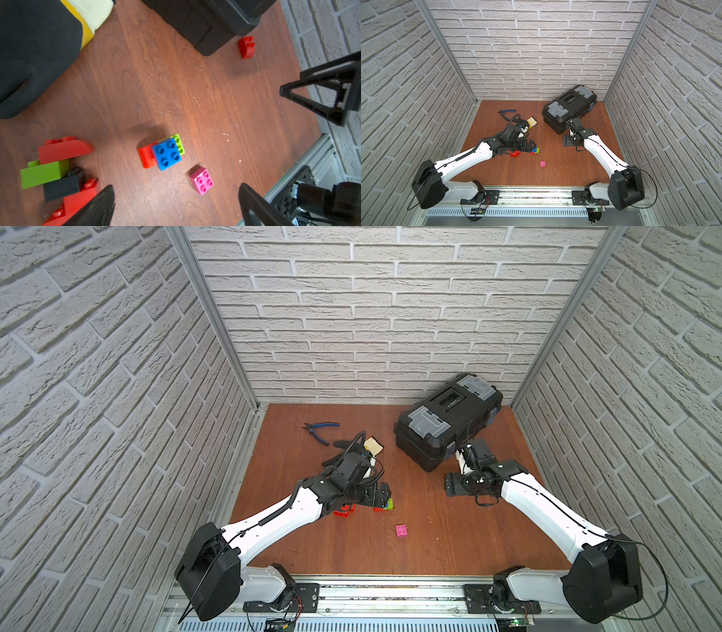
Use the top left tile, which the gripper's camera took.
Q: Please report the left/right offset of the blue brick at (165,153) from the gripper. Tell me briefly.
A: Estimate: 16 mm to the left.
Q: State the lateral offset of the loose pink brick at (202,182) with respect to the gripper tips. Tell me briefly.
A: About 44 mm to the right.
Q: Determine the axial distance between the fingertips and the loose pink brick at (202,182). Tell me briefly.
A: 90 mm from the fingertips.
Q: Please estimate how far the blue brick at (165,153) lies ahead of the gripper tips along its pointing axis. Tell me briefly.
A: 67 mm forward.
